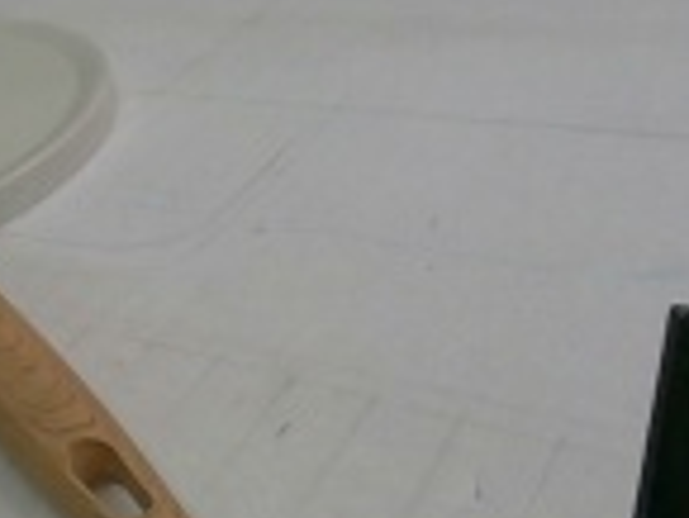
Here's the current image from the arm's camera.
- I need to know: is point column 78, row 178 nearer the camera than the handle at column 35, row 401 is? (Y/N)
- N
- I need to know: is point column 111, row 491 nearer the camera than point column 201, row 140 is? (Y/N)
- Y
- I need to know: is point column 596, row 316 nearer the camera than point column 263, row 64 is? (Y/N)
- Y
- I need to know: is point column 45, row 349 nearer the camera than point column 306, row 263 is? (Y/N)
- Y
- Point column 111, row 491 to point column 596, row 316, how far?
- 11 cm
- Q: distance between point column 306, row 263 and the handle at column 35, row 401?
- 9 cm
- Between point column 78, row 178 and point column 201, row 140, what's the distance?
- 4 cm
